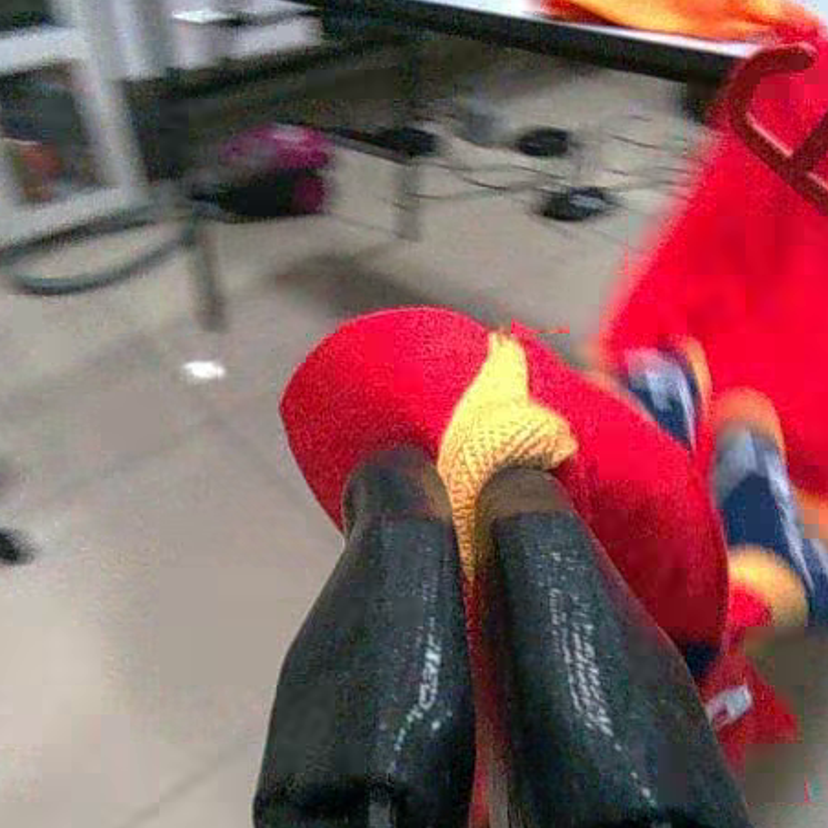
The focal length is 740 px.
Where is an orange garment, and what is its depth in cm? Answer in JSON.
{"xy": [717, 10], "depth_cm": 56.0}
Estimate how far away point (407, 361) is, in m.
0.109
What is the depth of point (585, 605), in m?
0.064
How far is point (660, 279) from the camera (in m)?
0.496
